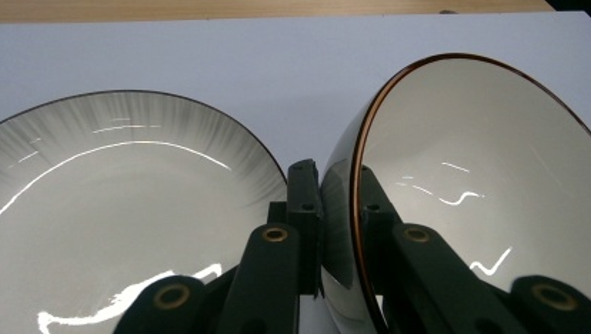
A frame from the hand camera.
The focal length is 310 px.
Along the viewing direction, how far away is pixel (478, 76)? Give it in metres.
0.102 metres
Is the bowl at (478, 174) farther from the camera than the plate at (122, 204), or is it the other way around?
the plate
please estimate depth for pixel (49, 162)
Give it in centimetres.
17.9 centimetres
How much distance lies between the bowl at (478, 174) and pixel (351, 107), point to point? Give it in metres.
0.157 metres
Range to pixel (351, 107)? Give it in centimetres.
27.3 centimetres
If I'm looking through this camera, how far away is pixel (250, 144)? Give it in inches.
7.8 inches
